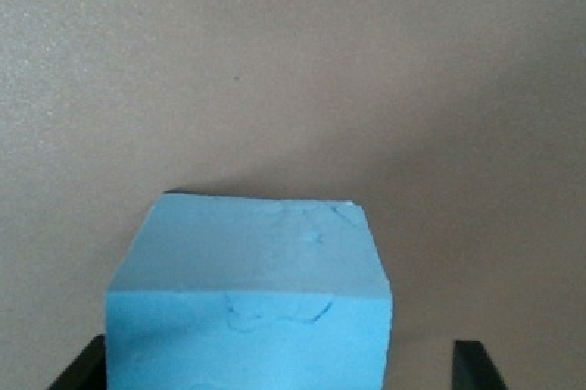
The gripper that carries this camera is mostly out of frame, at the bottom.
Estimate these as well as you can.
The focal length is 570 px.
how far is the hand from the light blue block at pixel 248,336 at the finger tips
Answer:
52 millimeters
